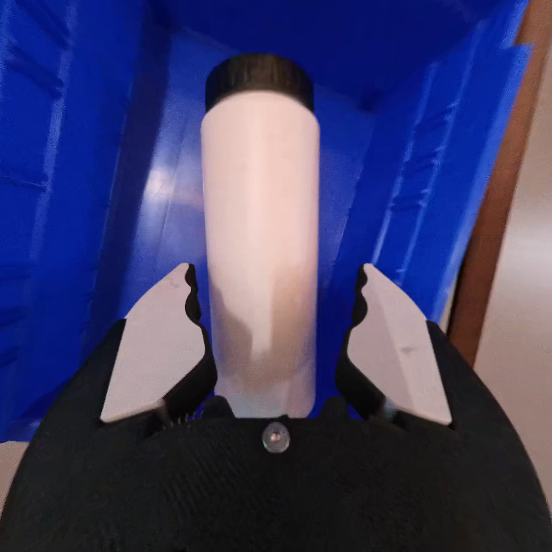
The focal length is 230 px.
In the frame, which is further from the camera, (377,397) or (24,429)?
(24,429)

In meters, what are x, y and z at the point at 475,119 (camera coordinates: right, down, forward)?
(0.100, -0.079, 0.117)

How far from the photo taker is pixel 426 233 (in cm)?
12.6

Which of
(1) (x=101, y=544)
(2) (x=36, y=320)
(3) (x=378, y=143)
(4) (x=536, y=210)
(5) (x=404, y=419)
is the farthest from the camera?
(4) (x=536, y=210)

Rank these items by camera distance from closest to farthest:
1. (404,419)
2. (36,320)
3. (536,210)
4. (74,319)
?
1. (404,419)
2. (36,320)
3. (74,319)
4. (536,210)

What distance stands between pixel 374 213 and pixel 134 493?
0.588 feet

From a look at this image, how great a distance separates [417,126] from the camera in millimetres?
148

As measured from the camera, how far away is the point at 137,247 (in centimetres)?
17.7

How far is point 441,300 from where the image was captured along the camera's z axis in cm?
11.3

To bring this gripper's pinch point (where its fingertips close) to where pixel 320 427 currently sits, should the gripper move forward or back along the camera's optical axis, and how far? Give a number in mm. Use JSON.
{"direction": "back", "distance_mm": 93}

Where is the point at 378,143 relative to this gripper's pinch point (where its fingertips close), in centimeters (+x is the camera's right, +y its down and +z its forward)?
(8.0, -9.6, 3.7)

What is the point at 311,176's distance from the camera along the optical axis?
117mm

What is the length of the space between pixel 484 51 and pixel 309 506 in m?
0.20

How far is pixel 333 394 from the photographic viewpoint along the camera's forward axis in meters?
0.17

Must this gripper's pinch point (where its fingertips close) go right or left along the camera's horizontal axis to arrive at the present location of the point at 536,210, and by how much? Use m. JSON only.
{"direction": "right", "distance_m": 0.249}

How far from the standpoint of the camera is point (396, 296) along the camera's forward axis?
0.322 feet

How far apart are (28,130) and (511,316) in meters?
0.39

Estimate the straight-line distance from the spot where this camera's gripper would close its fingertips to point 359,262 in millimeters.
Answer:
67

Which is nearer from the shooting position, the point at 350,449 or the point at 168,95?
the point at 350,449

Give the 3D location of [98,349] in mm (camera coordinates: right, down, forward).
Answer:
(-57, 23, 74)

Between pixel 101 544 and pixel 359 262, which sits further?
pixel 359 262

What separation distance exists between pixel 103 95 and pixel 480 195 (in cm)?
21.4

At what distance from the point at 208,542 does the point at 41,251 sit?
15.4 centimetres

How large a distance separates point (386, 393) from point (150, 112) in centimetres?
21.6

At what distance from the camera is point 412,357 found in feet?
0.24

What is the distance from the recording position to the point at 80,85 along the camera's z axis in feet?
0.40

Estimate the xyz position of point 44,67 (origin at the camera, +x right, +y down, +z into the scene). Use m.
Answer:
(-0.104, -0.093, 0.104)
